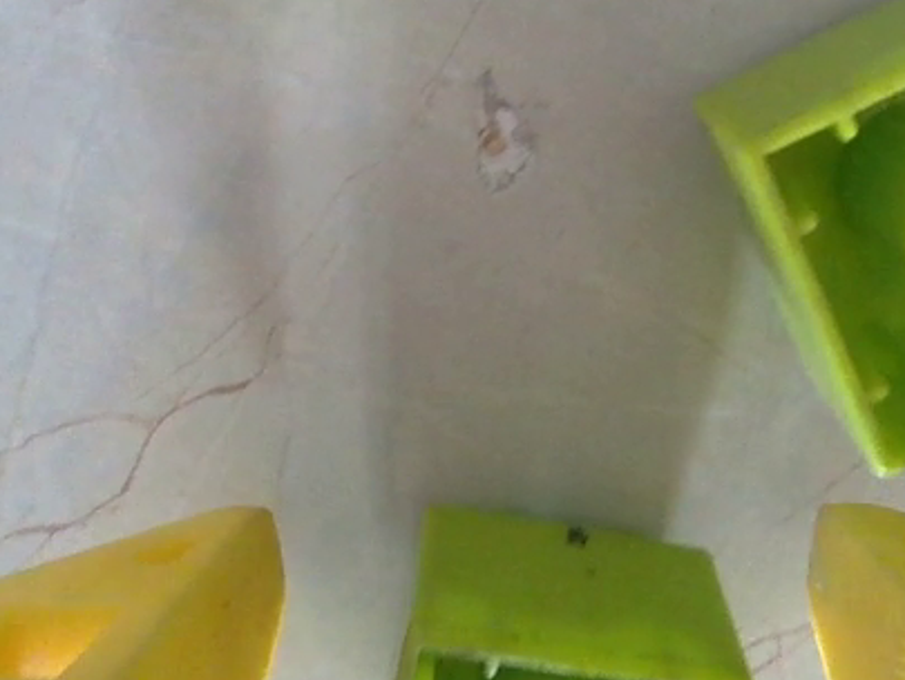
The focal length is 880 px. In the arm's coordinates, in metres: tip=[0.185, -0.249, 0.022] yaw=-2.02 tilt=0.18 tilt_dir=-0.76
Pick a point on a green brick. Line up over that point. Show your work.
Green brick: pixel (561, 631)
Going straight down, the gripper lands at: (544, 552)
Offset right in the picture ≈ 0.001 m
Offset up in the picture ≈ 0.000 m
Picture right, in the arm's axes = (cos(yaw), sin(yaw)) = (cos(-2.02), sin(-2.02)) = (-0.434, -0.901)
Picture up, in the arm's axes = (-sin(yaw), cos(yaw)) = (0.901, -0.434)
Move = offset right × picture right + offset up × picture up = 0.001 × (-0.434, -0.901) + 0.000 × (0.901, -0.434) = (0.000, -0.001) m
New position = tip + move = (0.185, -0.249) + (0.000, -0.001) = (0.185, -0.250) m
Distance to move = √(0.000² + (-0.001)²) = 0.001 m
Already lined up (within 0.02 m)? 0.001 < 0.02, so yes
